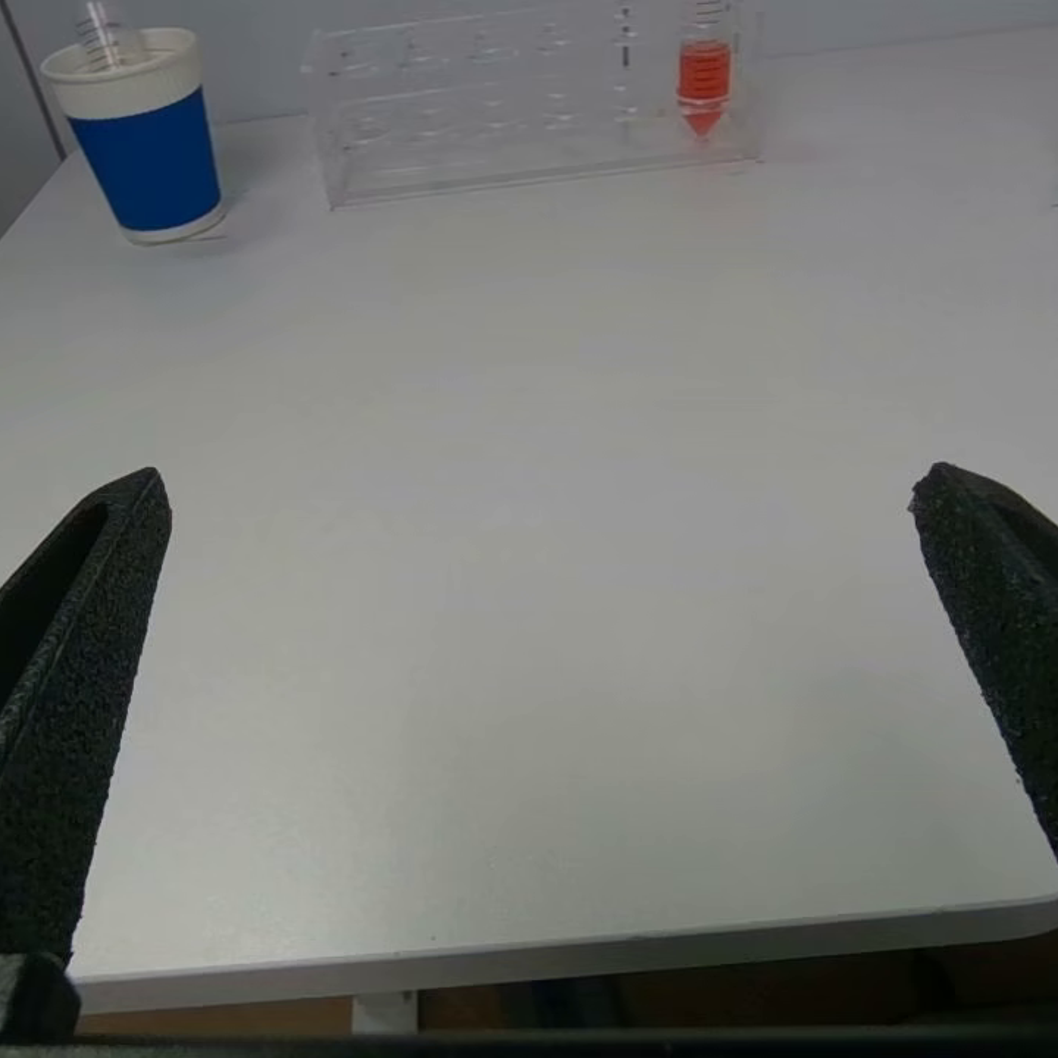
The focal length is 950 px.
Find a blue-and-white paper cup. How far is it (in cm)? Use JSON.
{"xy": [135, 105], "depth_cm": 47.1}
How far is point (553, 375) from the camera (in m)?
0.38
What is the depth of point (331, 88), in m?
0.56
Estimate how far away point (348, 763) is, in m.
0.25
